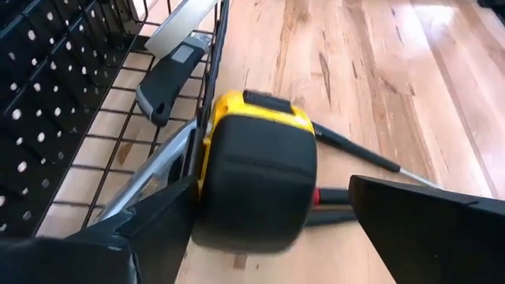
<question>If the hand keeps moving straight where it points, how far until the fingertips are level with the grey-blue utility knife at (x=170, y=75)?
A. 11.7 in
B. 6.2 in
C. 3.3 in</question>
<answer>B. 6.2 in</answer>
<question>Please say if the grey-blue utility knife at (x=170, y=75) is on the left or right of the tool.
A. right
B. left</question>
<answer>B. left</answer>
